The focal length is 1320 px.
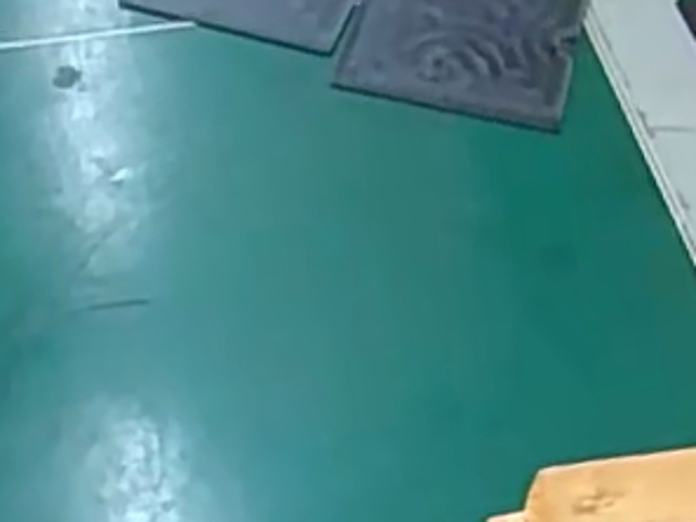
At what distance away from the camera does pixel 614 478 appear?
292 millimetres

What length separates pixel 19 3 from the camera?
1.536 ft

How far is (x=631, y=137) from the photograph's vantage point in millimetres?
441

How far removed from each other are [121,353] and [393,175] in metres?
0.104

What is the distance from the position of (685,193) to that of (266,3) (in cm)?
16.4

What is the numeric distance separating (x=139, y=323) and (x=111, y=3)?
0.455ft

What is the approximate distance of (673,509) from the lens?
0.946ft

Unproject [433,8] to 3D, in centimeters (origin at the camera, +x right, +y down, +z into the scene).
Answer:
(3.1, -9.2, 47.4)

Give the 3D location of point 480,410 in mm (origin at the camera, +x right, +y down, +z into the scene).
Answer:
(38, 42, 378)

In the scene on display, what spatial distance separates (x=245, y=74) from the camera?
0.456 meters

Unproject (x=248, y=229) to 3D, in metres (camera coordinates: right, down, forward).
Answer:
(-0.031, -0.010, 0.412)

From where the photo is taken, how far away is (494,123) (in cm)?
44.1

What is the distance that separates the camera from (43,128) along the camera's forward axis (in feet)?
1.430

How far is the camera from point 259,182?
1.396 ft

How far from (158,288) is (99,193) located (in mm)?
42

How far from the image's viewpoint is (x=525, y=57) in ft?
1.518
